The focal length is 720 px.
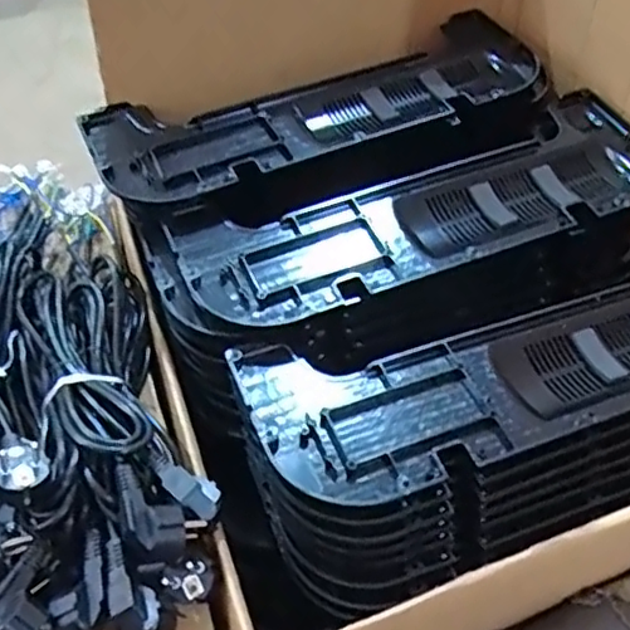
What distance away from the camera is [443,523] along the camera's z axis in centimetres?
53.1

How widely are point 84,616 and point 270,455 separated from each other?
160 millimetres

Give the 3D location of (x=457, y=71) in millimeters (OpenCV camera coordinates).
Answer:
(155, -265, 782)

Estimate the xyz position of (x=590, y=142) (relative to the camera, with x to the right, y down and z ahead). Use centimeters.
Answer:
(28.2, -17.6, 73.4)

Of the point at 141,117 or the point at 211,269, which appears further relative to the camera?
the point at 141,117

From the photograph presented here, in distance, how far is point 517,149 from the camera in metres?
0.73

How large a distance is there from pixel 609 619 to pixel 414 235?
0.36 metres

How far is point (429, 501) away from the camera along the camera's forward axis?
0.52 metres

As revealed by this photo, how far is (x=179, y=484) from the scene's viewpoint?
1.631 ft

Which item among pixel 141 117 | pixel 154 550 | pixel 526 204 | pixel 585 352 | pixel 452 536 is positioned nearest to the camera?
pixel 154 550

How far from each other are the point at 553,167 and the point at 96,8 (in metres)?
0.46

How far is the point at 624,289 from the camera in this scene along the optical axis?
66.7 centimetres

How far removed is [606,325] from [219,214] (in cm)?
36.5

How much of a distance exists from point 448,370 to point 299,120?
31.0 cm

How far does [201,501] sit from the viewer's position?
50.3 cm

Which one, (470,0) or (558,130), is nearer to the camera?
(558,130)

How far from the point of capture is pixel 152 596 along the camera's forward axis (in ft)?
1.54

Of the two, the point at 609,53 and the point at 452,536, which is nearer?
the point at 452,536

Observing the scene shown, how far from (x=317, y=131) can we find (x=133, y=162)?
0.18 meters

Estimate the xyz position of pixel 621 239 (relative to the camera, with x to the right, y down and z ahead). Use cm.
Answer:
(30.3, -7.4, 70.8)

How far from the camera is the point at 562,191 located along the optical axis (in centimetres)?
69.7

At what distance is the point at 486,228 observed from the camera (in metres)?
0.68

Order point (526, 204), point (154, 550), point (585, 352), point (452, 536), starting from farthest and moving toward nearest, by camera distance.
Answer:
point (526, 204) → point (585, 352) → point (452, 536) → point (154, 550)
